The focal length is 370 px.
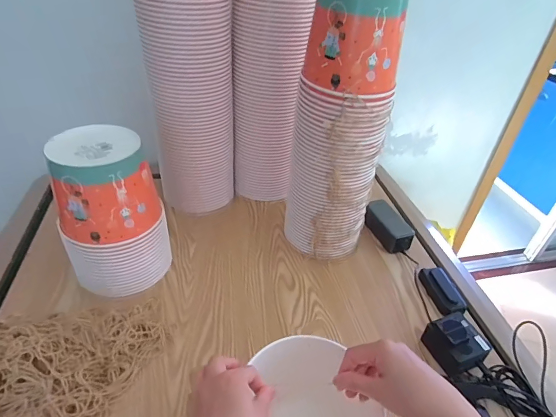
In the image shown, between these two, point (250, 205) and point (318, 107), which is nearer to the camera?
point (318, 107)

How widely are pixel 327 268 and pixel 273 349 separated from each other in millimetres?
309

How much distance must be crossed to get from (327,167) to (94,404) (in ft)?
1.588

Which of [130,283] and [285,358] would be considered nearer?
[285,358]

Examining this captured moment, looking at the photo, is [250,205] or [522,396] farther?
[250,205]

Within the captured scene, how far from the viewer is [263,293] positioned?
674mm

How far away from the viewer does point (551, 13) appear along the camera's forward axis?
103.6 centimetres

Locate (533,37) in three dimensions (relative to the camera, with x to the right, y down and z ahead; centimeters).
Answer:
(76.8, -51.2, 108.4)

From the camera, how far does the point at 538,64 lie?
44.25 inches

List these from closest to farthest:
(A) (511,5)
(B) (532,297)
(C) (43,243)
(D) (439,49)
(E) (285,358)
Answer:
(E) (285,358)
(C) (43,243)
(A) (511,5)
(D) (439,49)
(B) (532,297)

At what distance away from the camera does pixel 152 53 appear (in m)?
0.679

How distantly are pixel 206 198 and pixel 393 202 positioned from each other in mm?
463

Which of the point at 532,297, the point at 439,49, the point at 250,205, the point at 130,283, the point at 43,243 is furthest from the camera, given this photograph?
the point at 532,297

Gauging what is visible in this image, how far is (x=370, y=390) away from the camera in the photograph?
14.16 inches

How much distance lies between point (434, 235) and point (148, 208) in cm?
63.3

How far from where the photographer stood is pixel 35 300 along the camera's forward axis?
0.612 metres

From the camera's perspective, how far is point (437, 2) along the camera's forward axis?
128.8cm

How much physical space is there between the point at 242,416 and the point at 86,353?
0.318m

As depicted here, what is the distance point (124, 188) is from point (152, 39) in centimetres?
29.1

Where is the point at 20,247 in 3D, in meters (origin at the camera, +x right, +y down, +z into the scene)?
(-0.501, 0.077, 0.738)

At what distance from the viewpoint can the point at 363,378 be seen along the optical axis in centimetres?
36.9

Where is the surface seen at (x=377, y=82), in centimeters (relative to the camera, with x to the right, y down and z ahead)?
(15.0, -18.8, 55.0)

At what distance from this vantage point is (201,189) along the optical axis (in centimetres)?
81.9
